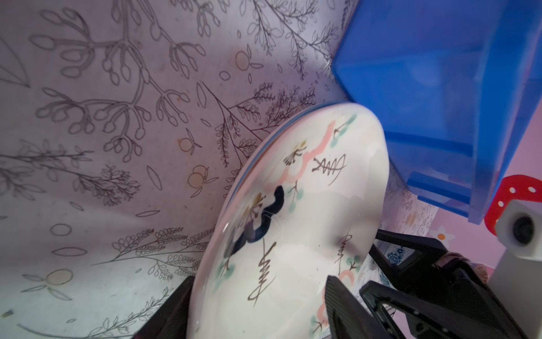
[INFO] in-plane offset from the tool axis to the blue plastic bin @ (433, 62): Right: 3.5 inches, up: 3.7 inches
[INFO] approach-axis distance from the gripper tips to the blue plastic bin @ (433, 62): 1.9 inches
